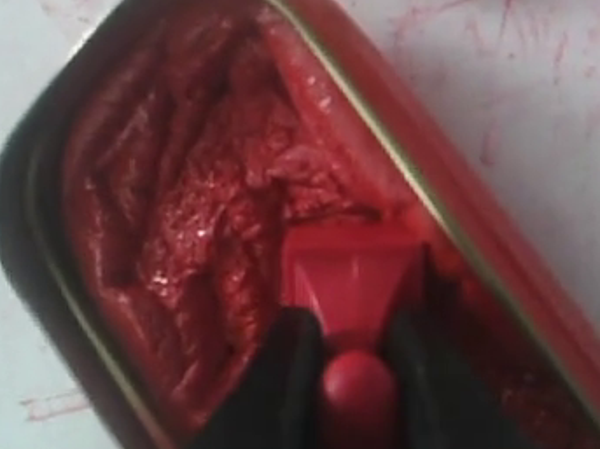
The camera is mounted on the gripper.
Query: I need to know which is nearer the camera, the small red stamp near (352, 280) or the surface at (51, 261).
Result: the small red stamp near (352, 280)
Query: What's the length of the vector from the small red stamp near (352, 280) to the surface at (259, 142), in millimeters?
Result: 43 mm
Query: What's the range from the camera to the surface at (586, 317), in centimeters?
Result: 15.6 cm
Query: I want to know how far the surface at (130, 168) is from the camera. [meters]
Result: 0.149 m
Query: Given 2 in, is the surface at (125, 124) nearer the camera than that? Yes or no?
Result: no
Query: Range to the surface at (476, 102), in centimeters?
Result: 16.0 cm
